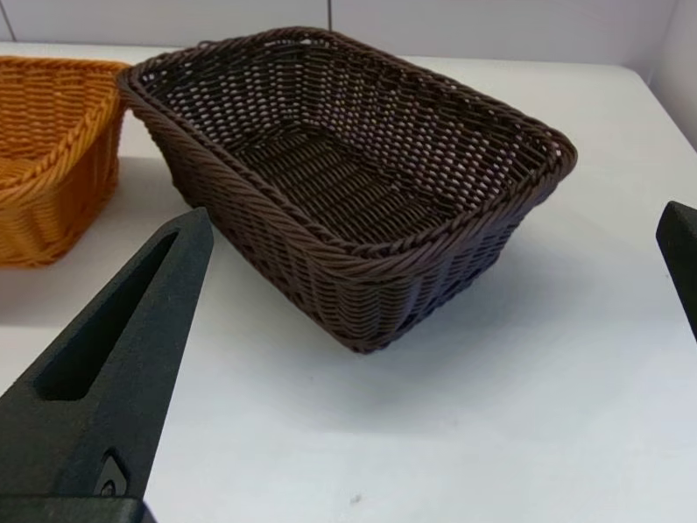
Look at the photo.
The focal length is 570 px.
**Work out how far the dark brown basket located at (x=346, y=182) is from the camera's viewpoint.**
I'd estimate 17.6 inches.

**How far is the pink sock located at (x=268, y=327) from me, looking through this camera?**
I can't answer that: there isn't a pink sock in the photo.

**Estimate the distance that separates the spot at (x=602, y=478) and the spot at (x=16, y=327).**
It comes to 13.3 inches.

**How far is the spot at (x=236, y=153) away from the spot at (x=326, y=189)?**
Estimated: 3.5 inches.

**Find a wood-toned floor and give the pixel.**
I can't spot any wood-toned floor.

